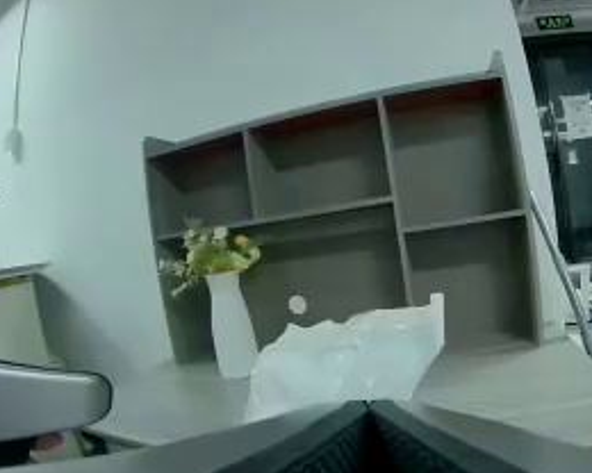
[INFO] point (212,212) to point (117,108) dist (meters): 0.56
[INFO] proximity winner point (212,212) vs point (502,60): point (502,60)
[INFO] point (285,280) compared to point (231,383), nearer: point (231,383)
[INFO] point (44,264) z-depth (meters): 1.35
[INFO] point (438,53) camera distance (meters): 0.72
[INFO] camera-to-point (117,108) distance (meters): 1.13
